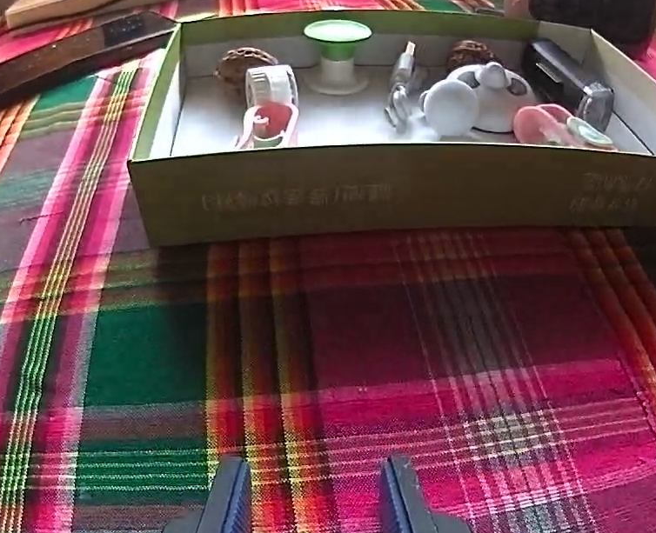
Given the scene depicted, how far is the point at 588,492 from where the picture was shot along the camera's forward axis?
0.120m

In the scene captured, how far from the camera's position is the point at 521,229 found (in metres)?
0.191

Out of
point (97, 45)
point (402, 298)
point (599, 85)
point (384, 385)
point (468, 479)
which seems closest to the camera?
point (468, 479)

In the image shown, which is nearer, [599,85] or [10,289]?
[10,289]

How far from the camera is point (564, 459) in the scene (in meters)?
0.127

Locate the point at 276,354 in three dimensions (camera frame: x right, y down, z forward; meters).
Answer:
(-0.015, 0.025, 0.152)

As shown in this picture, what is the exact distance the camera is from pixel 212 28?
26.1 cm

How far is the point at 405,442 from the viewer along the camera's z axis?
0.132m

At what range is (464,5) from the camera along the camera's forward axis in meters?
0.409

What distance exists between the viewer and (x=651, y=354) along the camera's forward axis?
152 millimetres

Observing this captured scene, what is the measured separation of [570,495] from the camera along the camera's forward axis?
119mm

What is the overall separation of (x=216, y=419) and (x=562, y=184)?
13.8 cm

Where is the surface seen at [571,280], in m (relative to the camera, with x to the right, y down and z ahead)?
(0.085, 0.003, 0.174)

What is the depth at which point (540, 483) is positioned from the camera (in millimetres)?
122

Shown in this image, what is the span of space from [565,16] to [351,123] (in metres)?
0.203

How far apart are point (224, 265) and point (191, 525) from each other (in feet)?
0.339

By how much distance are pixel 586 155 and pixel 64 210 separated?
0.199 m

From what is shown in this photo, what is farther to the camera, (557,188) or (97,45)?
(97,45)

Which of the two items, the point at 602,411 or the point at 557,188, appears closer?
the point at 602,411

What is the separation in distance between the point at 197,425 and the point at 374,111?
6.81 inches

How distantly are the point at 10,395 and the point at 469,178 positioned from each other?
0.527 ft

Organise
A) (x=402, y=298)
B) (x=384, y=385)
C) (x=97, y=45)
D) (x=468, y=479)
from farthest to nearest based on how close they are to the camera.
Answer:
(x=97, y=45)
(x=402, y=298)
(x=384, y=385)
(x=468, y=479)

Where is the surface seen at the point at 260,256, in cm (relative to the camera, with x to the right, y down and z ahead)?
(-2.3, -0.3, 17.9)
